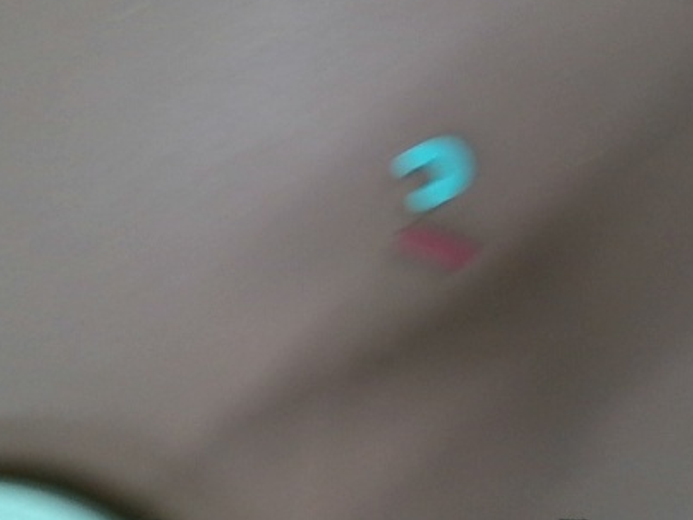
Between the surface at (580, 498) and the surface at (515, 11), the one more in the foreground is the surface at (515, 11).
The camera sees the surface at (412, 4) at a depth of 24.9 cm.
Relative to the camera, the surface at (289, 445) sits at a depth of 28.7 cm.
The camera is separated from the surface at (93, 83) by 26.1 cm.
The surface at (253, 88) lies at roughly 25.8 cm from the camera.
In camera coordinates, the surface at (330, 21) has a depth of 25.2 cm.
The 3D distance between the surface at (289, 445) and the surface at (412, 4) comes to 18.6 cm.
